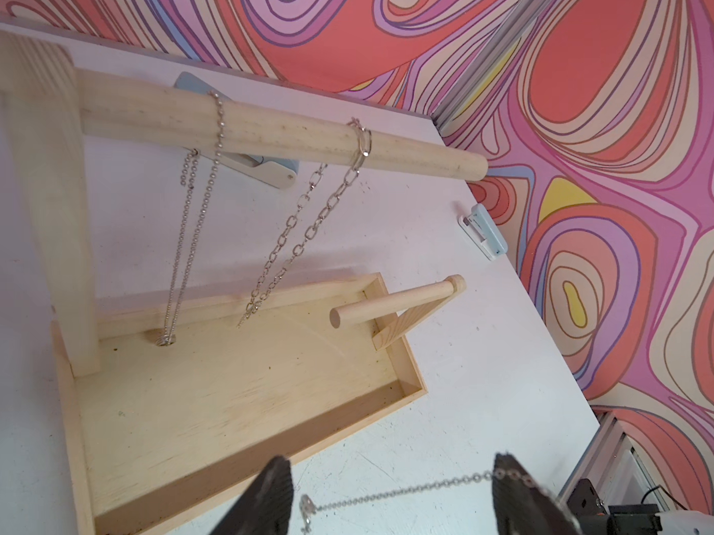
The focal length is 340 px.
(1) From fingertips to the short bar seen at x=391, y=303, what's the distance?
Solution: Around 18.1 centimeters
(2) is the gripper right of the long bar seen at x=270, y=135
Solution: Yes
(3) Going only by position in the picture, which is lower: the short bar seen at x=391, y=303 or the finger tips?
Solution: The finger tips
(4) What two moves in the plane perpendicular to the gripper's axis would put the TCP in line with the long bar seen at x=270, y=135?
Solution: Left 4.8 centimeters, up 7.5 centimeters
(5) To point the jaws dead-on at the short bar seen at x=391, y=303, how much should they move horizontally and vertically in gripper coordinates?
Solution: Right 0.1 centimeters, down 5.0 centimeters
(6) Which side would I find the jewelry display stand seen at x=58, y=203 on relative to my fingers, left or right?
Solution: Left
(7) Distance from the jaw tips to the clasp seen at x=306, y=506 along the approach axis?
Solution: Around 12.3 centimeters
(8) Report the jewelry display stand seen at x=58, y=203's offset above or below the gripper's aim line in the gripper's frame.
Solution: Up 5.7 centimeters
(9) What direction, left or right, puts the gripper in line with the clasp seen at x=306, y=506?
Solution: Left
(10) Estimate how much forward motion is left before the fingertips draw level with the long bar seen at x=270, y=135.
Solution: Around 8.4 centimeters
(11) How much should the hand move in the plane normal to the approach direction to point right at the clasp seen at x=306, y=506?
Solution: Left 7.4 centimeters, down 21.4 centimeters
